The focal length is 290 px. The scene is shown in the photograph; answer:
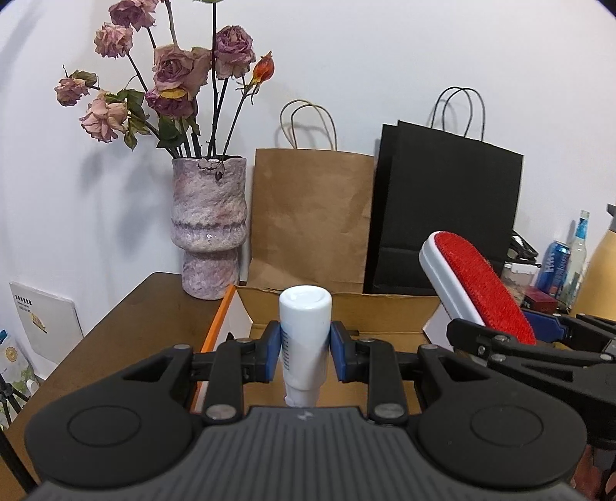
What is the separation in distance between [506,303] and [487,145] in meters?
0.348

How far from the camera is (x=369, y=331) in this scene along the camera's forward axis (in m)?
0.426

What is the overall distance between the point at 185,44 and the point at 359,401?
0.662 m

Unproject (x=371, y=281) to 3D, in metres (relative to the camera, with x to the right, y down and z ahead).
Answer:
(0.108, 0.040, 0.464)

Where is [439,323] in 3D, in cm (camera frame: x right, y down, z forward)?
(20.5, 10.2, 39.9)

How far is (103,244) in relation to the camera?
567 mm

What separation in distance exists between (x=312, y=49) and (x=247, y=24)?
13.8 centimetres

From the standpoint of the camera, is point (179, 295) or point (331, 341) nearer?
point (331, 341)

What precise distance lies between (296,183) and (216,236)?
0.155m

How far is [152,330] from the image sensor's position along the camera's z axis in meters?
0.373

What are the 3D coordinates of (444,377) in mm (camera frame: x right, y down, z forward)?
(41, 35, 72)

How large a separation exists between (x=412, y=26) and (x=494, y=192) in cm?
35.5

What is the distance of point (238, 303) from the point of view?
1.250ft

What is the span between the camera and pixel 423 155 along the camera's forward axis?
0.393 meters

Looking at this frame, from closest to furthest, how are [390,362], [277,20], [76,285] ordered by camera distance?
[390,362] → [277,20] → [76,285]

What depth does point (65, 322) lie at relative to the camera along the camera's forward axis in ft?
2.123

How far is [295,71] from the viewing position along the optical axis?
44.2 cm

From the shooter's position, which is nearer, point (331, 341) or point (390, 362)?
point (390, 362)

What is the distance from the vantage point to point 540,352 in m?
0.092

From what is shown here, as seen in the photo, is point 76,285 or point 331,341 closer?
point 331,341

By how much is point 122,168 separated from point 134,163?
36 mm

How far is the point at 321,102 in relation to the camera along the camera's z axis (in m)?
0.462

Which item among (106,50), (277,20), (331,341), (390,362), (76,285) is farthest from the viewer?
(76,285)
